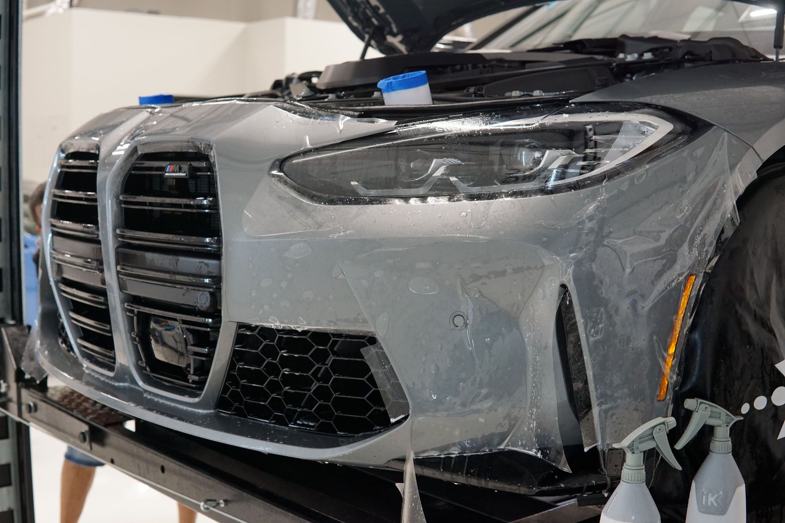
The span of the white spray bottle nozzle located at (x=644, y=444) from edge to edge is 0.11 m.
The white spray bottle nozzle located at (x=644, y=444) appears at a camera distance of 1.65 m.
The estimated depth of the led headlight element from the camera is 1.72 m.
